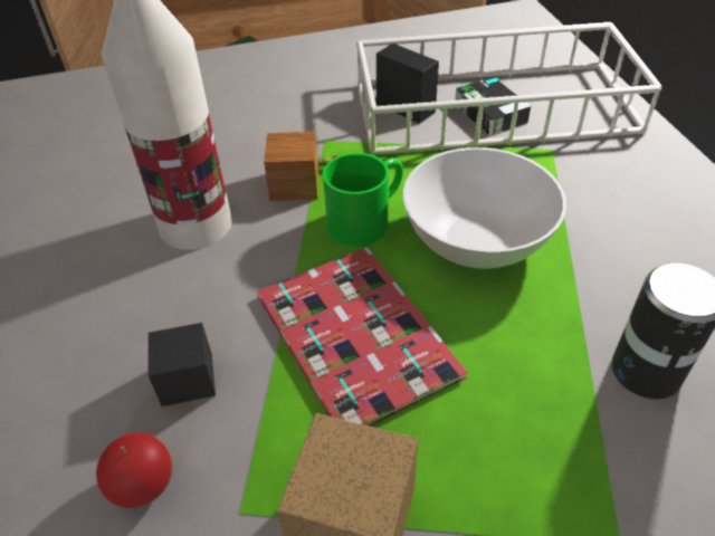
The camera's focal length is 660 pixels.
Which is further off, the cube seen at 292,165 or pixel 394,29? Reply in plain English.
I'd go with pixel 394,29.
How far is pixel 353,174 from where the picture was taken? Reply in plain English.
Maybe 79.2 cm.
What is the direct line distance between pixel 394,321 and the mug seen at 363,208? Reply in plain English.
Close to 13.5 cm.
